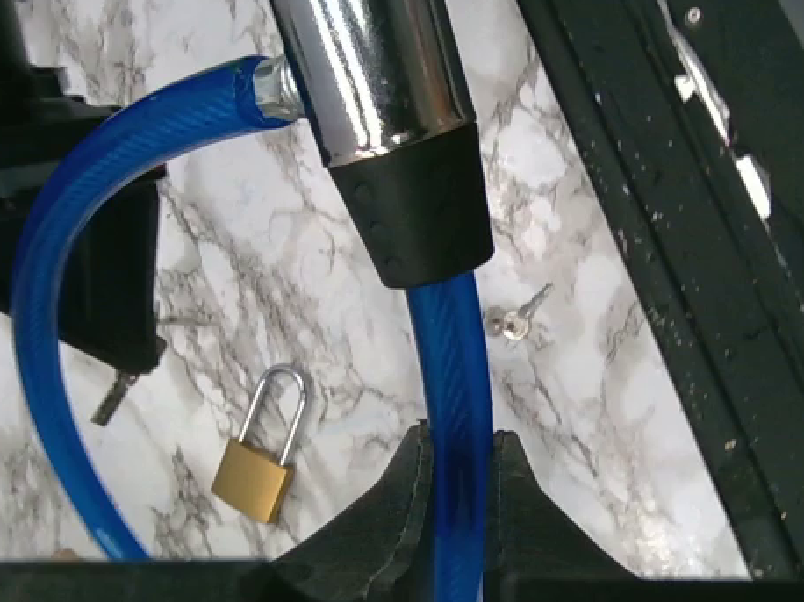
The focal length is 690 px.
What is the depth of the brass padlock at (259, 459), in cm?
51.2
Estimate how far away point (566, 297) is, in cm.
45.1
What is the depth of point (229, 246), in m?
0.538
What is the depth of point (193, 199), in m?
0.550
